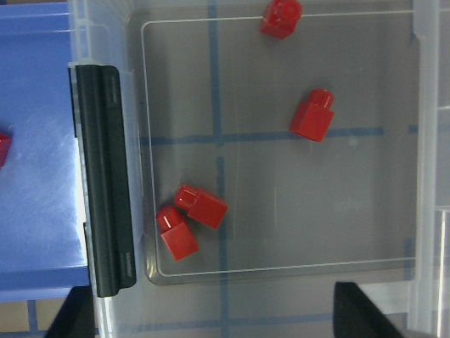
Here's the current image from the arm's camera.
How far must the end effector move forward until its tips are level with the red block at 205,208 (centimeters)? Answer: 27.2 cm.
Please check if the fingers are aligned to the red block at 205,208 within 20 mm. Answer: No.
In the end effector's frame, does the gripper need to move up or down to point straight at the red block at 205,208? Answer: Down.
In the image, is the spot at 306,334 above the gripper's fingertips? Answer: No.
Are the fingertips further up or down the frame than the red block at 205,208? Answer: Down.
